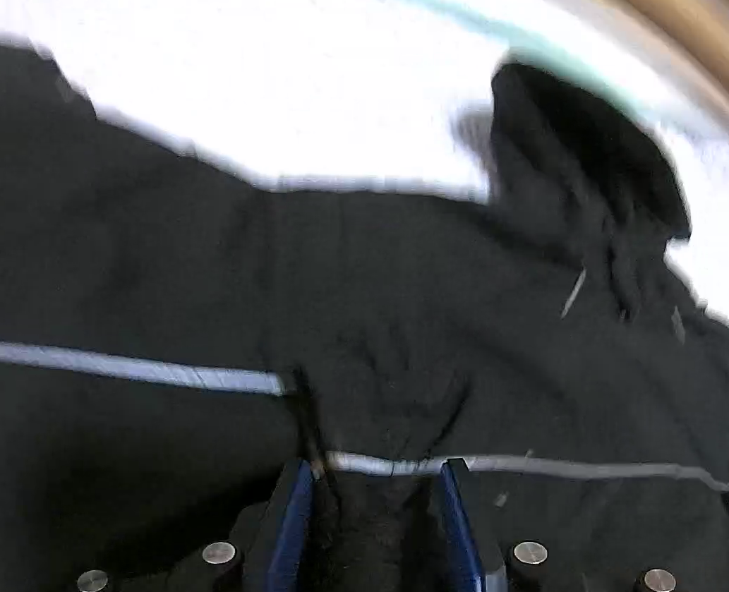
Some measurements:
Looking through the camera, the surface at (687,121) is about 78.3 centimeters away.
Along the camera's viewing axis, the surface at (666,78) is 72.4 centimeters out.
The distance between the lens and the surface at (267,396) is 15.2 centimeters.
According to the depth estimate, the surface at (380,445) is 15.5 centimeters from the camera.
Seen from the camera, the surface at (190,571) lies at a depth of 6.4 centimeters.
